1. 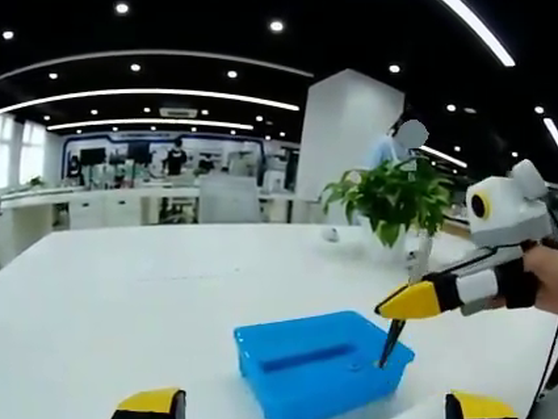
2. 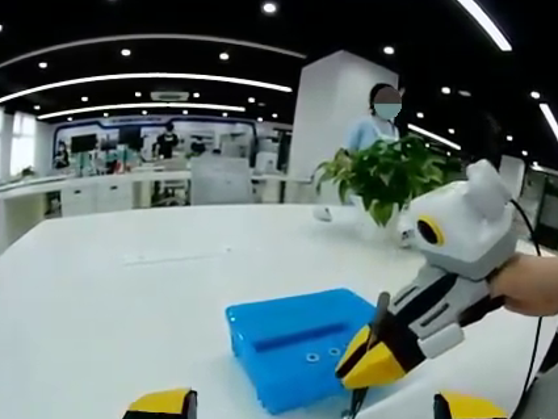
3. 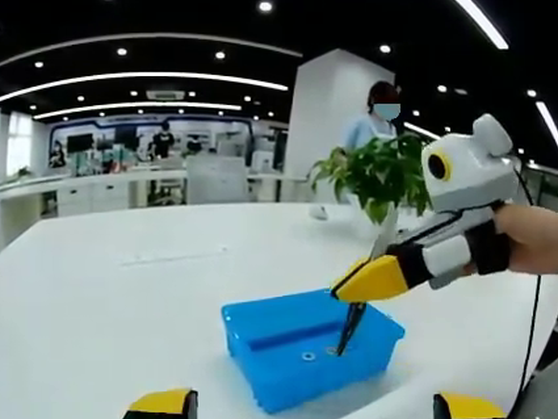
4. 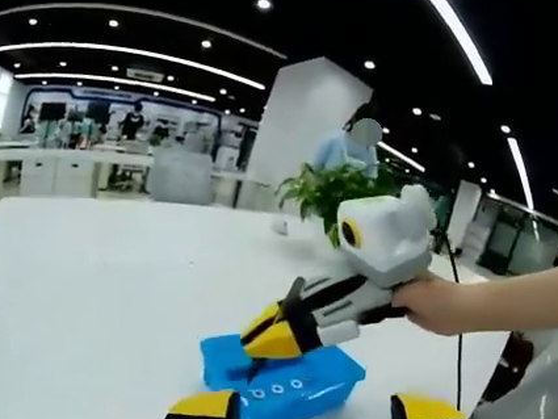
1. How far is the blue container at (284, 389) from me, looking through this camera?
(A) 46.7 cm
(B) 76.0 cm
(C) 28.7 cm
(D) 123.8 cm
(C)
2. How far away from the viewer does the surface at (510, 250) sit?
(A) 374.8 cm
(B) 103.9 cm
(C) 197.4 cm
(A)
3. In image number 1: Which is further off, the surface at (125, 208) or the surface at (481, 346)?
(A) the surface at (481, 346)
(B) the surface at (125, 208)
(B)
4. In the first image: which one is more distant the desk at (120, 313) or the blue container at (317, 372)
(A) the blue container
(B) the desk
(B)
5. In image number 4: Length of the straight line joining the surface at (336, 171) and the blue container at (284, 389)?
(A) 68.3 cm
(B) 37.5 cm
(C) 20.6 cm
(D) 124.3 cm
(A)
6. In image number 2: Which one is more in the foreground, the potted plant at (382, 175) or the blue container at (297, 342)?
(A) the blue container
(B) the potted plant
(A)
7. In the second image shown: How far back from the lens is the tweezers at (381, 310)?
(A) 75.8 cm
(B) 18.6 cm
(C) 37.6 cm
(B)
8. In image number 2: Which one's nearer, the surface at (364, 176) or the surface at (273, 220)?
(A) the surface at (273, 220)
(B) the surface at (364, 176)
(B)
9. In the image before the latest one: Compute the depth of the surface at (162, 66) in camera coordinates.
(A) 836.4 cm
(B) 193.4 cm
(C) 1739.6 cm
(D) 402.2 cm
(D)
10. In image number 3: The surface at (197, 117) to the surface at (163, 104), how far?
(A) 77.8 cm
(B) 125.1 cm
(A)
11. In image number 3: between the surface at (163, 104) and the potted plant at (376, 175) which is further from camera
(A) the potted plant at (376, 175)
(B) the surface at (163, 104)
(B)
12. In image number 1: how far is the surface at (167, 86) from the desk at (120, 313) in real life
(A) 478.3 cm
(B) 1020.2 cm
(A)
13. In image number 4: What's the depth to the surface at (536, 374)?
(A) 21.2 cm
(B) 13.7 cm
(A)
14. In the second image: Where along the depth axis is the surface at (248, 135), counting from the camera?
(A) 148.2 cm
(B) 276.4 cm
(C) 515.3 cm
(C)
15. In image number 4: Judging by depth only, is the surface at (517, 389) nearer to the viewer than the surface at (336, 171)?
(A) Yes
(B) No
(A)
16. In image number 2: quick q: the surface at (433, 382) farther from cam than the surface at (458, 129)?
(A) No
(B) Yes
(A)
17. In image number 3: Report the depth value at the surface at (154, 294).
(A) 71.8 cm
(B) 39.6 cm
(B)
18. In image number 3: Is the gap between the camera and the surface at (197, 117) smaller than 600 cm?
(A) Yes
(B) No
(A)
